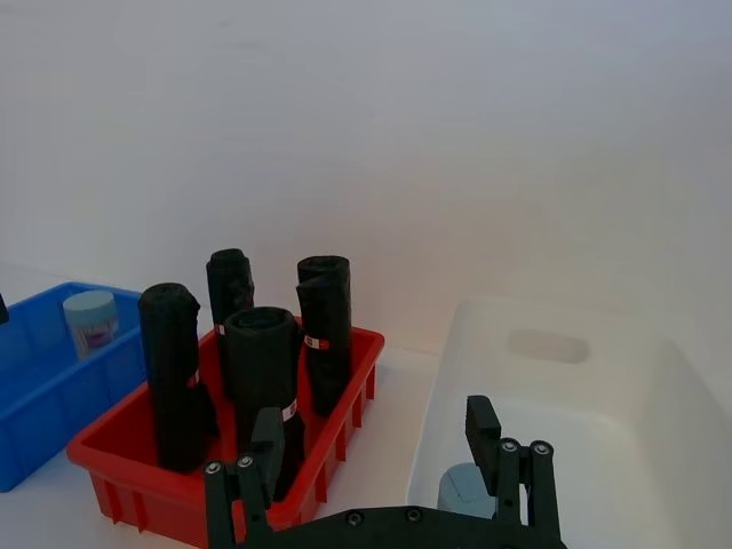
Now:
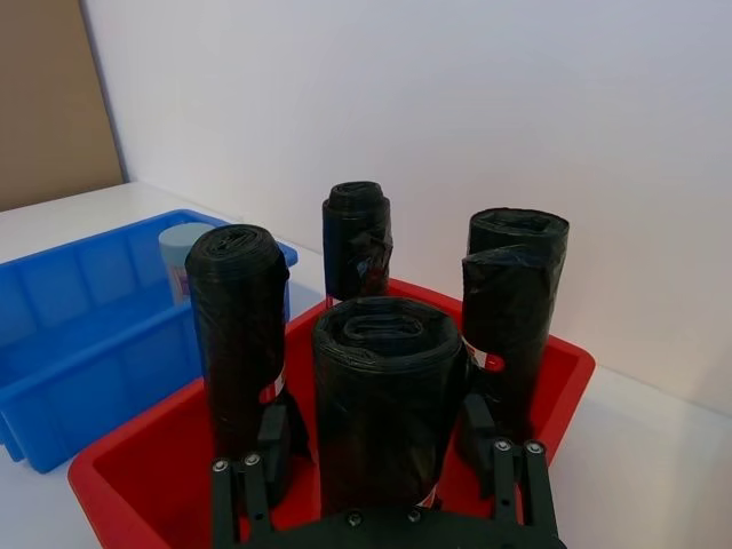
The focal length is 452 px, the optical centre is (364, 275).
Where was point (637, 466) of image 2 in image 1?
[420, 397]
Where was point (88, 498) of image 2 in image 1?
[87, 460]
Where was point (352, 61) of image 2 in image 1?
[205, 159]
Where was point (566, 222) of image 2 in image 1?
[347, 260]
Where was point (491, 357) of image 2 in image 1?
[321, 341]
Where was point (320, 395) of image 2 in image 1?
[232, 358]
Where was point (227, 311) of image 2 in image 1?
[166, 332]
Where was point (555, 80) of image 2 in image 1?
[341, 174]
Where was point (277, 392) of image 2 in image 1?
[196, 381]
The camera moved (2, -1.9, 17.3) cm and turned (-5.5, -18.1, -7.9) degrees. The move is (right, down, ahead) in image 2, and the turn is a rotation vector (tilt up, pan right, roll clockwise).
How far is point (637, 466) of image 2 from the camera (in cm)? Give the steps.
In image 1: (420, 397)
Lens distortion: small
With the camera's turn undone = (420, 397) rotated by (5.5, 18.1, 7.9) degrees = (556, 377)
Disparity in y = 377 - 466 = -89 px
Pixels from centre = 377 - 275 = 102 px
Depth = (focal length * move down - pixels from centre * move ahead) / disparity = (452 * (-1.9) - 102 * 17.3) / (-89) = (-858.8 - 1764.6) / (-89) = -2623.4 / (-89) = 29.5 cm
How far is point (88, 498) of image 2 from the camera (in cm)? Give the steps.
In image 1: (87, 460)
Lens distortion: small
With the camera's turn undone = (87, 460) rotated by (5.5, 18.1, 7.9) degrees = (245, 367)
Disparity in x = 245 - 88 = 157 px
Pixels from centre = 245 - 364 = -119 px
Depth = (focal length * move right - pixels from centre * move ahead) / disparity = (452 * 2 - (-119) * 17.3) / 157 = (904 - (-2058.7)) / 157 = 2962.7 / 157 = 18.9 cm
